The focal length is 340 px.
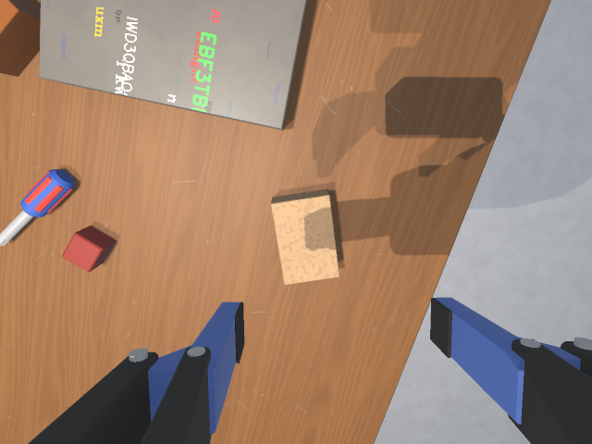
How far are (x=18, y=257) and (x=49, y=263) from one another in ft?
0.100

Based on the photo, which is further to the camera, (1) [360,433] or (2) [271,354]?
(1) [360,433]

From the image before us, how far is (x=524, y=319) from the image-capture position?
135.3 cm

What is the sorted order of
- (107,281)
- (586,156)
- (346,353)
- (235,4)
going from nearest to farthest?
1. (235,4)
2. (107,281)
3. (346,353)
4. (586,156)

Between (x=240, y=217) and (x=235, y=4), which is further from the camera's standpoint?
(x=240, y=217)

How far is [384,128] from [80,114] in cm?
27.9

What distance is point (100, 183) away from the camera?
1.064 feet

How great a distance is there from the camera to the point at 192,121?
12.31 inches

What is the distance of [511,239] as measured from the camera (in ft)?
4.158

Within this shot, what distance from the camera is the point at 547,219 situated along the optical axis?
1252 millimetres

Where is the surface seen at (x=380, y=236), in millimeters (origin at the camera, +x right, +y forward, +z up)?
(86, 345, -15)

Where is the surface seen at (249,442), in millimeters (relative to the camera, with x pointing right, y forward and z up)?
(-55, 404, -262)

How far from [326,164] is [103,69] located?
7.83 inches

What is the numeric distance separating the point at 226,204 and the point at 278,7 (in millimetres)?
173

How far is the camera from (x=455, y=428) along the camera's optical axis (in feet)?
4.846

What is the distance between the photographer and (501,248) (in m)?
1.276

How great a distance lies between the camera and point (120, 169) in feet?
1.055
